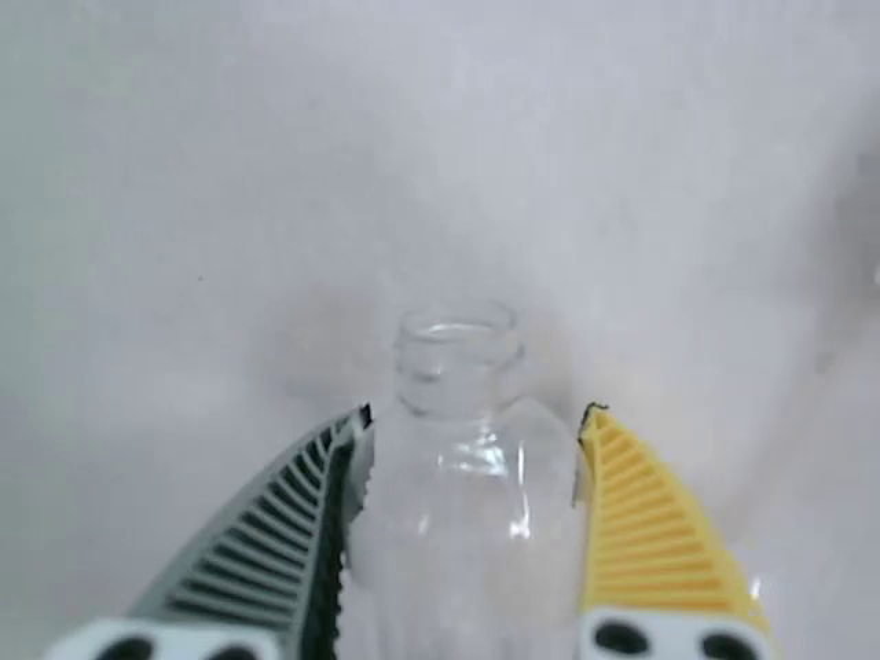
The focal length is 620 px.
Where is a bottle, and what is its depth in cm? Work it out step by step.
Pixel: (469, 530)
Endpoints: (369, 481), (585, 481)
Size in pixels = 585 − 369 = 216 px
Actual size ≈ 3.8 cm
Depth = focal length × actual size / size in pixels = 620 × 3.8 / 216 = 10.9 cm
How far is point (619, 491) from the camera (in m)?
0.104
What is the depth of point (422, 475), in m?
0.110
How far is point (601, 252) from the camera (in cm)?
12.4
